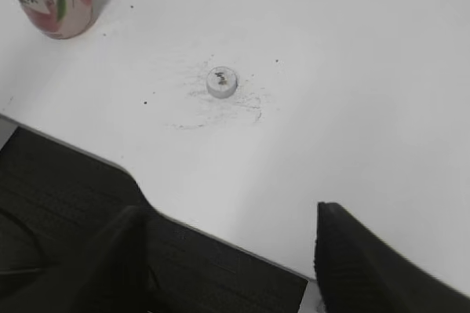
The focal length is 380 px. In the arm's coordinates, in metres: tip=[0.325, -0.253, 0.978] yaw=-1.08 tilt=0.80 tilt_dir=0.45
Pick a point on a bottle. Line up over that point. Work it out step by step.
Bottle: at (57, 5)
Spot straight below the gripper: (211, 298)
Gap right in the picture ≈ -0.150 m
Gap up in the picture ≈ 0.239 m
Picture right, in the arm's axes = (cos(yaw), sin(yaw)) = (cos(-1.08), sin(-1.08)) = (0.471, -0.882)
Picture up, in the arm's axes = (-sin(yaw), cos(yaw)) = (0.882, 0.471)
Move = gap right × picture right + gap up × picture up = -0.150 × (0.471, -0.882) + 0.239 × (0.882, 0.471) = (0.140, 0.245) m
Goal = tip + move = (0.325, -0.253) + (0.140, 0.245) = (0.465, -0.008) m
Distance to move = √(0.140² + 0.245²) = 0.282 m
Already lined up (within 0.02 m)? 0.282 ≥ 0.02, so no
